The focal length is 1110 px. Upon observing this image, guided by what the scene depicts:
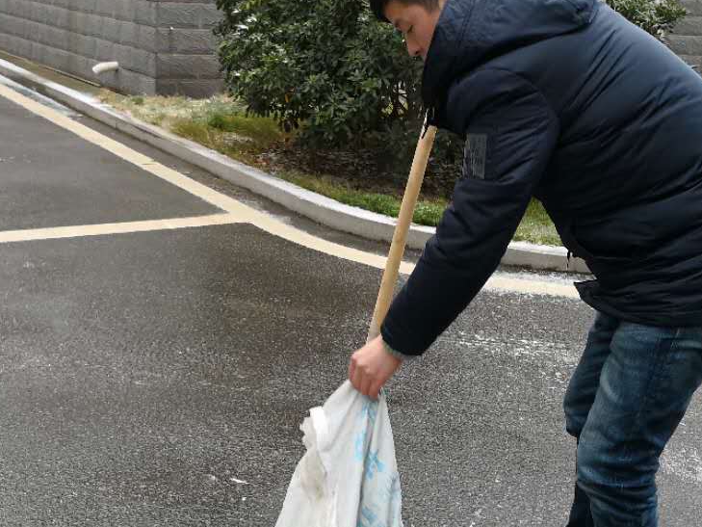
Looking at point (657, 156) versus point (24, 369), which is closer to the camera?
point (657, 156)

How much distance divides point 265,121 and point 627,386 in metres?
6.90

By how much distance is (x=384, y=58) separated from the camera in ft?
23.3

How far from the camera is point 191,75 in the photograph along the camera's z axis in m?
9.98

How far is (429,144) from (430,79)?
0.84 feet

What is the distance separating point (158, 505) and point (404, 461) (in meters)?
0.89

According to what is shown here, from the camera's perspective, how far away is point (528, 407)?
4.37 m

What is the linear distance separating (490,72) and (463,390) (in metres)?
2.36

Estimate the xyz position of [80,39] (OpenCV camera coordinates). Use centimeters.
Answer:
(-274, -226, 1113)

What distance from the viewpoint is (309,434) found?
8.64 feet

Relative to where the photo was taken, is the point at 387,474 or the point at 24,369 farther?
the point at 24,369

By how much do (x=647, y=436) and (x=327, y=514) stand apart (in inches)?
29.3

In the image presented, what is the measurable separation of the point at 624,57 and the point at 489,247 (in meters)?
0.50

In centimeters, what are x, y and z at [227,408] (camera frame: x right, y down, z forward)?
(-46, 54, 413)

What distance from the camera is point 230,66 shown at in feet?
26.1

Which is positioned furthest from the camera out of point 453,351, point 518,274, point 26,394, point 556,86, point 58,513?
point 518,274

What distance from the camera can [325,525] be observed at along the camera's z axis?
258 centimetres

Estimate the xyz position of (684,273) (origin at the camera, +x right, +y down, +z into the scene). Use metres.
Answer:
(0.71, 0.02, 2.41)

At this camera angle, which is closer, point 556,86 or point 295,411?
point 556,86

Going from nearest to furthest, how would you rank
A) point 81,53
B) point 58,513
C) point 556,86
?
1. point 556,86
2. point 58,513
3. point 81,53

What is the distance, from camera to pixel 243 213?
6877mm

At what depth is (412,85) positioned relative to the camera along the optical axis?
23.7 feet

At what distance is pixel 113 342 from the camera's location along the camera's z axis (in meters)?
4.68
